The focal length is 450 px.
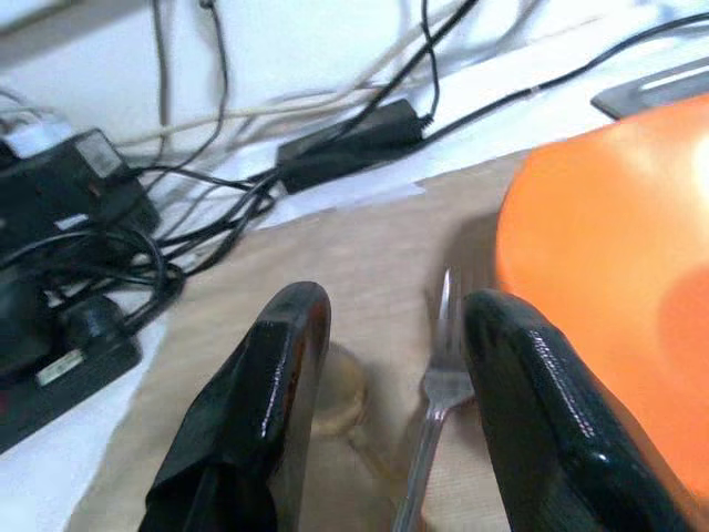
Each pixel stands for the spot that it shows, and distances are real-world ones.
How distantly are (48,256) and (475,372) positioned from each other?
0.326 m

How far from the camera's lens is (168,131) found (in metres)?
0.432

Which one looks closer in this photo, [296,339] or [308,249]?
[296,339]

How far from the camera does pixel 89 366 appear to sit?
0.267 m

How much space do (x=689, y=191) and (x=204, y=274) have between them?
0.299m

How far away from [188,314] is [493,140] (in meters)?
0.267

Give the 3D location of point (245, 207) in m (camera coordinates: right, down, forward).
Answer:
(-0.092, -0.048, 0.367)

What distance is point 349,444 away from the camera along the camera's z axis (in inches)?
7.08

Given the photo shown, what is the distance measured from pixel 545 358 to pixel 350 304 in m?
0.187

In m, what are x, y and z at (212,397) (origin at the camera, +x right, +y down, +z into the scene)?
(-0.022, 0.020, 0.068)

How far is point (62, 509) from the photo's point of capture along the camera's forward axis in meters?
0.209

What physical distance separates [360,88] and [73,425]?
33.7 centimetres

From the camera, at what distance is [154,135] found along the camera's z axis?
434 mm

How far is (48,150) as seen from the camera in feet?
1.215

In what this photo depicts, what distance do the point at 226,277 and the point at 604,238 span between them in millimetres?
241

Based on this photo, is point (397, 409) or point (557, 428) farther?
point (397, 409)

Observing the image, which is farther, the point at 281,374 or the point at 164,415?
the point at 164,415

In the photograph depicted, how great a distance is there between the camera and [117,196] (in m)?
0.410

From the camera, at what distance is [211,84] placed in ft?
1.381

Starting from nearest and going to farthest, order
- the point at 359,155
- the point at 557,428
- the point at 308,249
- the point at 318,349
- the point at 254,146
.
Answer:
the point at 557,428, the point at 318,349, the point at 308,249, the point at 359,155, the point at 254,146

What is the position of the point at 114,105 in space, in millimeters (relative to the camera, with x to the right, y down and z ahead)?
(-236, -156, 434)

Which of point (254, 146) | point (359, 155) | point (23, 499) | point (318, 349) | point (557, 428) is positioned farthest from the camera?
point (254, 146)

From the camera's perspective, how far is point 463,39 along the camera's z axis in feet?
1.333
